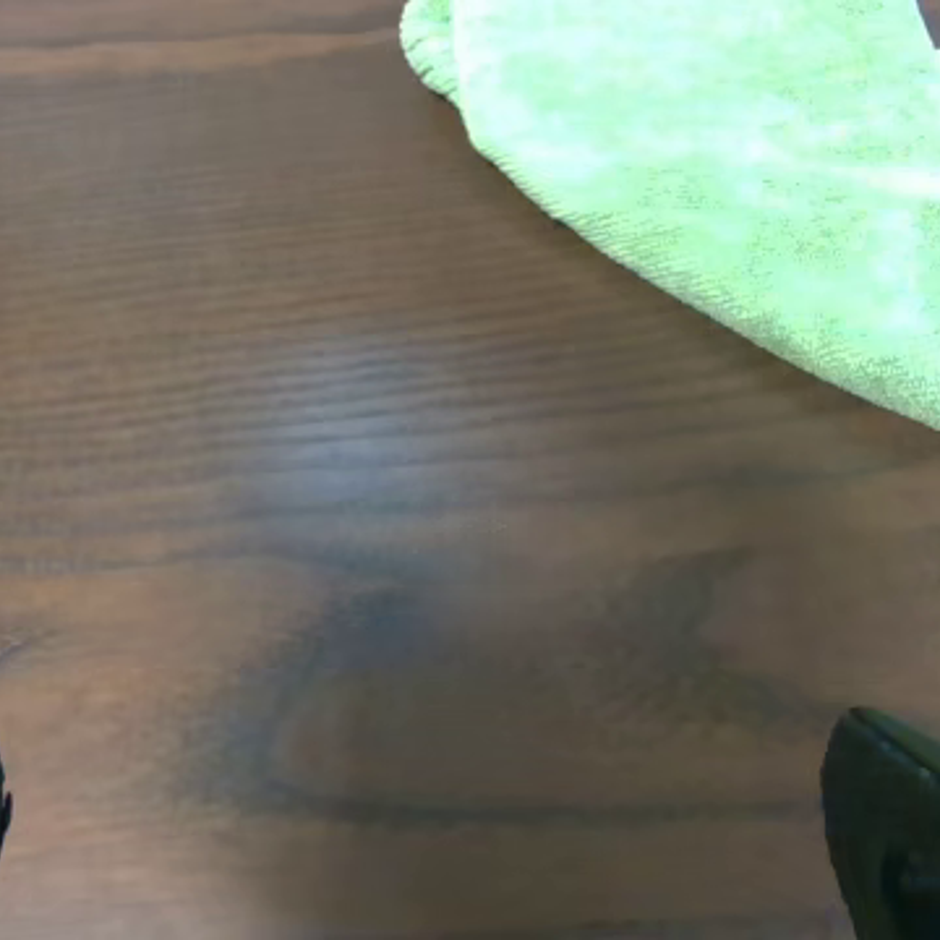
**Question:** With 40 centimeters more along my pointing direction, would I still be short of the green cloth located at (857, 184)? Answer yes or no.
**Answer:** No

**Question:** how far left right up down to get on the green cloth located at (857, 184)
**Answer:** Right by 11.9 centimeters, up by 4.7 centimeters

